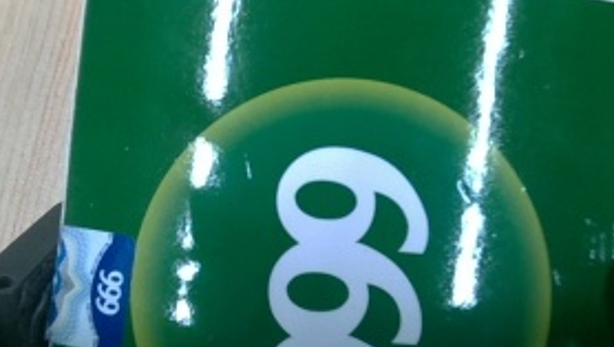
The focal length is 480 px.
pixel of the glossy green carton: x=345, y=195
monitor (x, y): No monitor visible
